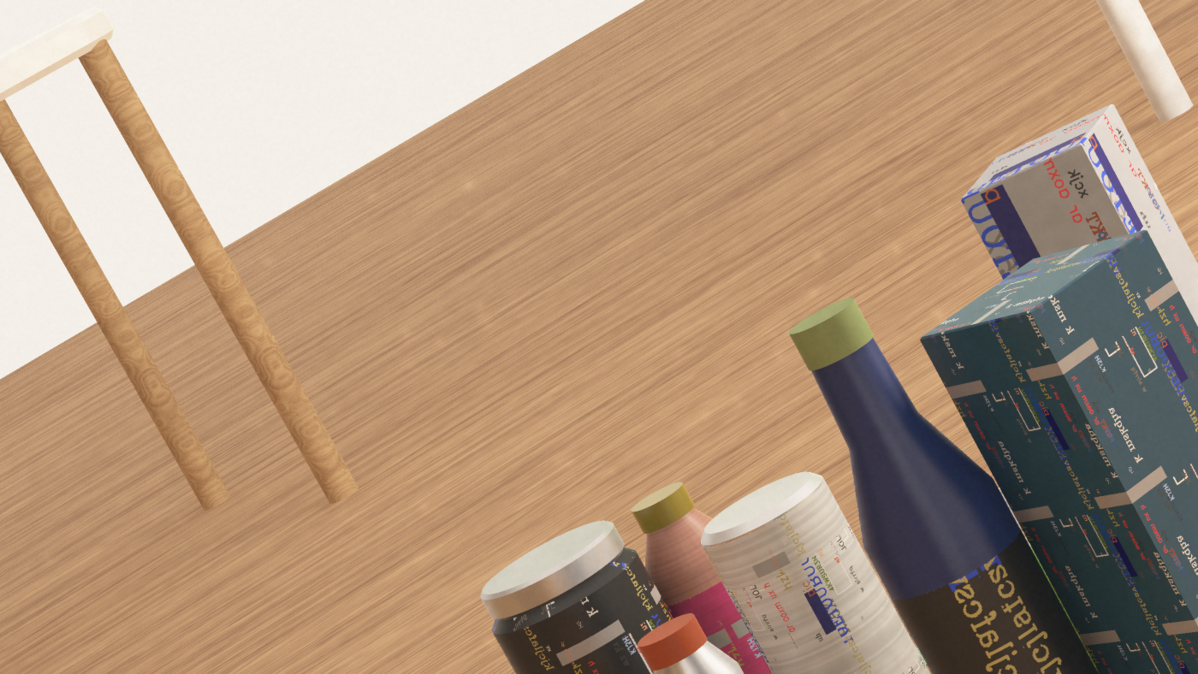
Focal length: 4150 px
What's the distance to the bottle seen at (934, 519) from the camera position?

1.66 metres

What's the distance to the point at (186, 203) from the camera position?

3.45 metres

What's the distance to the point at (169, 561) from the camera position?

3.67 metres

